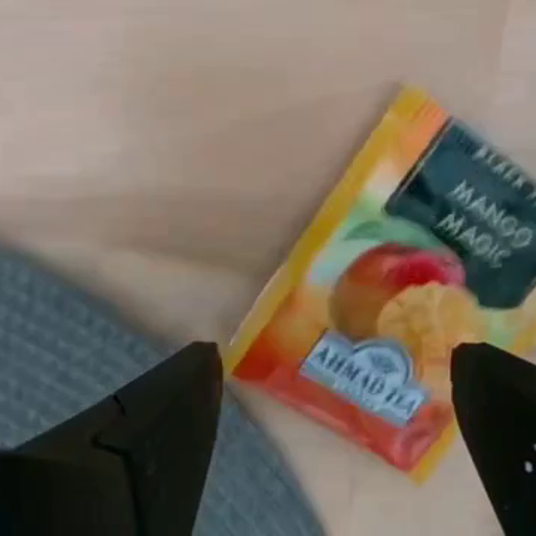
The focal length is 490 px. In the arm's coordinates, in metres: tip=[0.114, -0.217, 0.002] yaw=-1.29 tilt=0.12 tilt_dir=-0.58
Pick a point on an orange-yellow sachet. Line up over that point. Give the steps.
Orange-yellow sachet: pixel (425, 326)
Going straight down, the gripper lands at: (332, 342)
Offset right in the picture ≈ 0.022 m
Offset up in the picture ≈ 0.003 m
Picture right, in the arm's axes = (cos(yaw), sin(yaw)) = (cos(-1.29), sin(-1.29)) = (0.277, -0.961)
Picture up, in the arm's axes = (-sin(yaw), cos(yaw)) = (0.961, 0.277)
Move = offset right × picture right + offset up × picture up = 0.022 × (0.277, -0.961) + 0.003 × (0.961, 0.277) = (0.009, -0.020) m
New position = tip + move = (0.114, -0.217) + (0.009, -0.020) = (0.123, -0.237) m
Distance to move = √(0.009² + (-0.020)²) = 0.022 m
Already lined up (within 0.02 m)? 0.022 ≥ 0.02, so no
